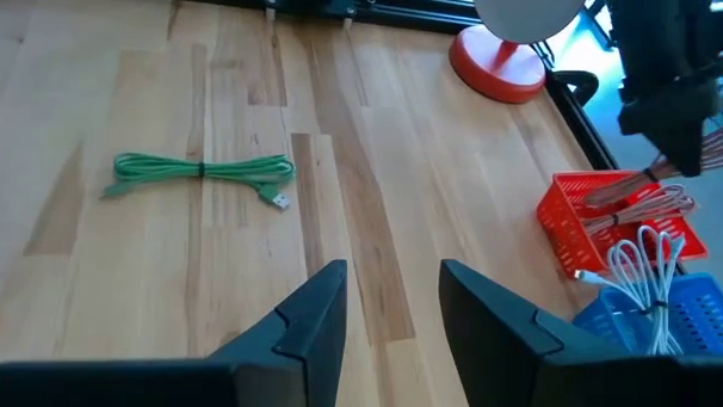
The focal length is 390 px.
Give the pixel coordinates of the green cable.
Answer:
(205, 172)

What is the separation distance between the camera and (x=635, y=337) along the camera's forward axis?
367 mm

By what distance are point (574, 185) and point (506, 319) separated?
1.397 ft

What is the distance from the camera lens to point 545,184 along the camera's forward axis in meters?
0.488

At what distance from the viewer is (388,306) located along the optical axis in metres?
0.346

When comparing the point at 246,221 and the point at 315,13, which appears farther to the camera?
the point at 315,13

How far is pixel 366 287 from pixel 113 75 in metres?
0.344

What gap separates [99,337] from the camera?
276mm

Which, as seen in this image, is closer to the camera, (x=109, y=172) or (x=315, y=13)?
(x=109, y=172)

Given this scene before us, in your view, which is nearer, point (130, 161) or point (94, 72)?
point (130, 161)

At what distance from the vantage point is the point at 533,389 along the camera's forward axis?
0.060m

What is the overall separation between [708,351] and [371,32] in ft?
1.811

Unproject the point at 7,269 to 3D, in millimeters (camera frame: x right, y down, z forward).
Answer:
(-264, 49, 285)

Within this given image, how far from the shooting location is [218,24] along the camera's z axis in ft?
1.614

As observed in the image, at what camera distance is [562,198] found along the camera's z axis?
40.7cm

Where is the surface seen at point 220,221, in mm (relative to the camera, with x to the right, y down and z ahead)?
(-128, 16, 349)

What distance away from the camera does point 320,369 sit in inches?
2.66

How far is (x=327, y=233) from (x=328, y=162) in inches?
3.38
